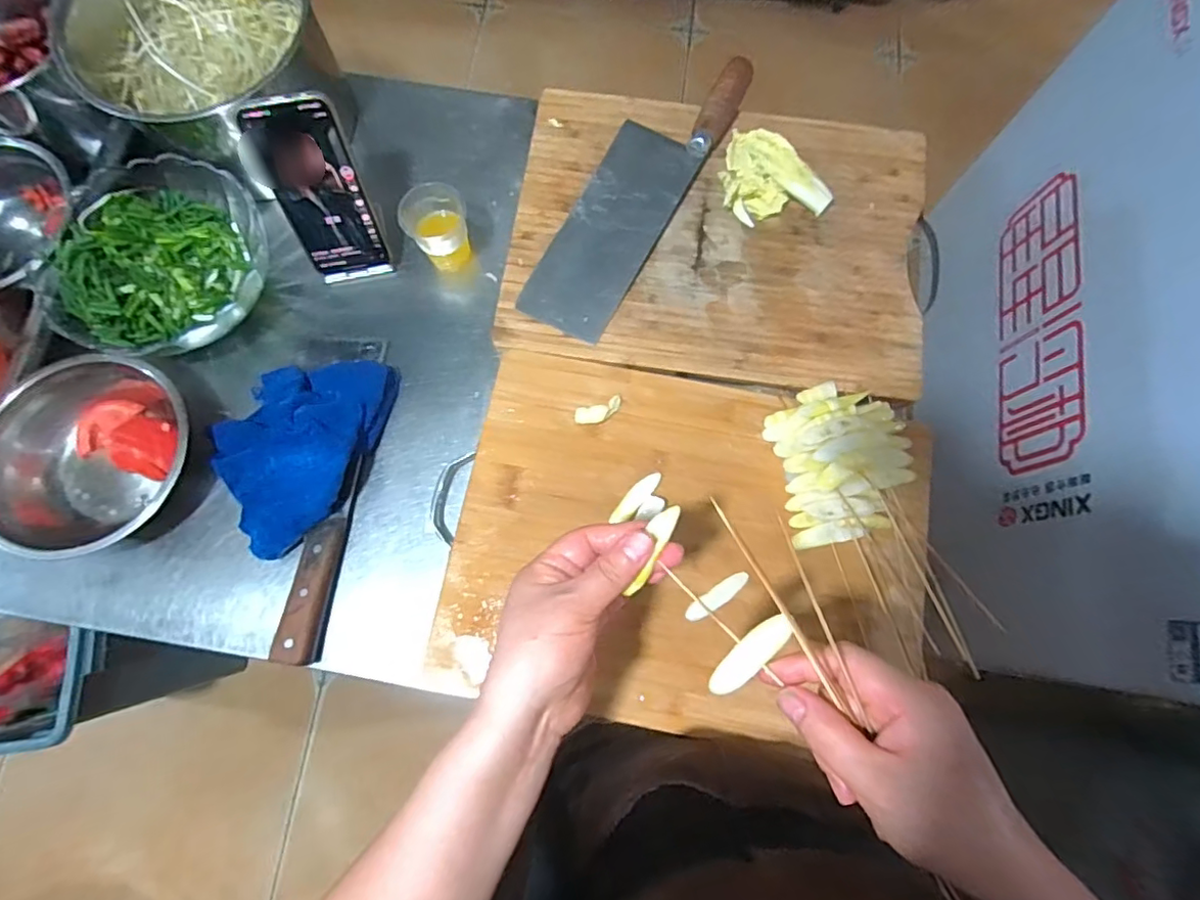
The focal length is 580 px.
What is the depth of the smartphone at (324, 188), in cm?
50.9
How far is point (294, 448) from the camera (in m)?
0.47
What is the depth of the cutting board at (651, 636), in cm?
47.8
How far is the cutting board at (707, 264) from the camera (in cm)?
55.7
